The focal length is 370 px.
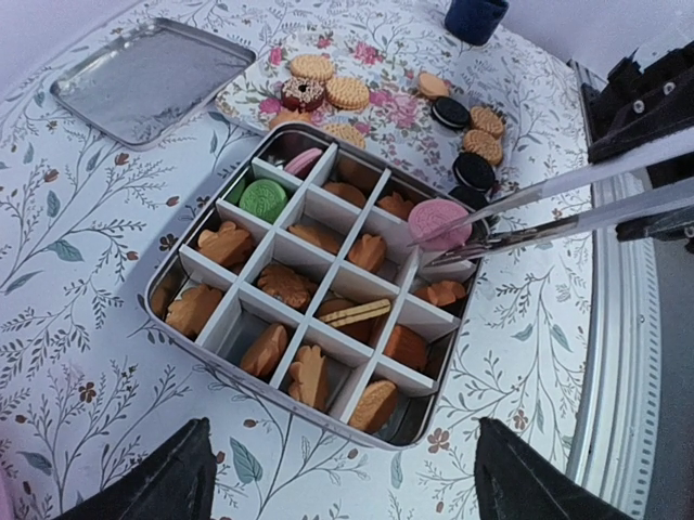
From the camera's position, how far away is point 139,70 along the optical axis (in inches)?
13.32

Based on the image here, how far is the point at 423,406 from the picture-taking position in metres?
0.212

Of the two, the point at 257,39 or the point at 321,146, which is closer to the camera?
the point at 321,146

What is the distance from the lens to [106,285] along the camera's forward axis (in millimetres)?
236

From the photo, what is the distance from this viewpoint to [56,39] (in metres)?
0.334

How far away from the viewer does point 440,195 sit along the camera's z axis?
10.63 inches

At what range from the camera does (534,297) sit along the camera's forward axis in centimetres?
31.4

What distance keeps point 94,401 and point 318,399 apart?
0.509 ft

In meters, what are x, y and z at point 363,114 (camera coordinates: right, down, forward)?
(0.021, -0.146, 0.366)

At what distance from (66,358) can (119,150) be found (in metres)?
0.191

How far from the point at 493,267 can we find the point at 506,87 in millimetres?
326

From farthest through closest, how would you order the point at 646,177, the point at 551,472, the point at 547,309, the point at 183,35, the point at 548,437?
the point at 646,177 > the point at 183,35 > the point at 547,309 > the point at 548,437 > the point at 551,472

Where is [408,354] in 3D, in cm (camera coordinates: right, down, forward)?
(4.5, 7.0, 25.0)

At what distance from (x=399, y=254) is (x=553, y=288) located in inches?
6.93

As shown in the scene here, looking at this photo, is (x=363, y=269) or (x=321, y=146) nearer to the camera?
(x=363, y=269)

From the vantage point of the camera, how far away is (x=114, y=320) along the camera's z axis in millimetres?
227

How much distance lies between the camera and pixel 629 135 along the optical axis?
0.316ft

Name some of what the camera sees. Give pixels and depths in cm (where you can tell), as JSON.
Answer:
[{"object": "plate", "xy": [233, 98], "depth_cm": 33.9}, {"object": "pink cookie", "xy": [440, 222]}, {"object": "bench", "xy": [65, 271], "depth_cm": 23.1}, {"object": "lid", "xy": [152, 78], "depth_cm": 33.5}, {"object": "tin", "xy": [458, 325], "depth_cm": 22.6}]
